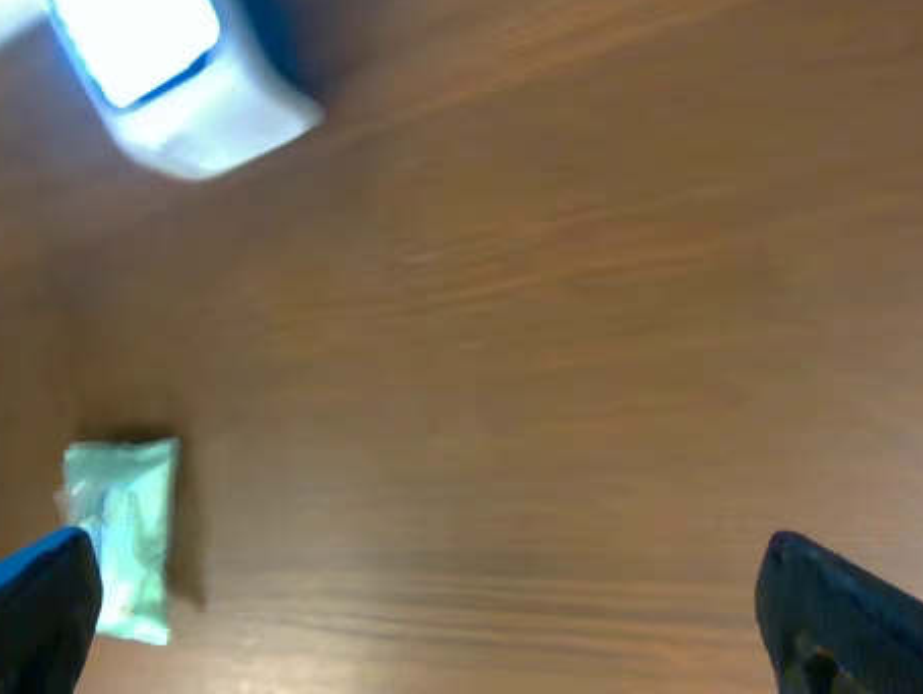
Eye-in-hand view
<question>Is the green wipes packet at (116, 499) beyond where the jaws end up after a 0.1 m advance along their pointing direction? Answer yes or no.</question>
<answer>yes</answer>
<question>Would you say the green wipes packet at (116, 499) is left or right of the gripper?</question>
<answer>The answer is left.</answer>
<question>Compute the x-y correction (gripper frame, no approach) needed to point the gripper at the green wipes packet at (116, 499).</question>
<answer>Shift 0.187 m left and 0.191 m down.</answer>
